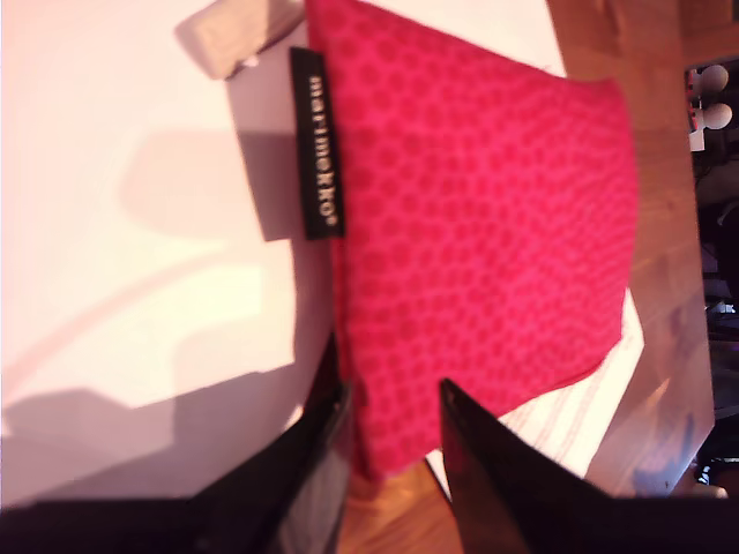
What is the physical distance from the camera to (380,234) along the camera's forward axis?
0.145 metres

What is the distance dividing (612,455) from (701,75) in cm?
181.6

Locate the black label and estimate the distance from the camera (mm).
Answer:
(318, 146), 139 mm

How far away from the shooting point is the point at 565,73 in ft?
0.968

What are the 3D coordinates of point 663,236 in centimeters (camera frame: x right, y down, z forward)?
(21.9, -3.6, 40.3)

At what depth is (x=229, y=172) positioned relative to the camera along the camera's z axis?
0.476 ft

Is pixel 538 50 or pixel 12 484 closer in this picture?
pixel 12 484

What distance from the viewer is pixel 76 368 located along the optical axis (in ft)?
0.386

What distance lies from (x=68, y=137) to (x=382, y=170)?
0.076 m

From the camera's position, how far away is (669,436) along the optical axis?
15.79 inches

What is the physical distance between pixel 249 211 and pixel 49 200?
0.049 meters

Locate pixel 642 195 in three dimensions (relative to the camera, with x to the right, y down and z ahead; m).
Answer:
(0.189, -0.062, 0.375)

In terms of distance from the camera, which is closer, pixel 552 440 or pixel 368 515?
pixel 368 515

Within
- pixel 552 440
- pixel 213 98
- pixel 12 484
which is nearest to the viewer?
pixel 12 484

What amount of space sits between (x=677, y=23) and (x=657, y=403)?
32.0cm

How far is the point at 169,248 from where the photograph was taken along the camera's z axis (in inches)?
5.24

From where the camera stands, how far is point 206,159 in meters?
0.141

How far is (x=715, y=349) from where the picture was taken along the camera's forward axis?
242.5 centimetres
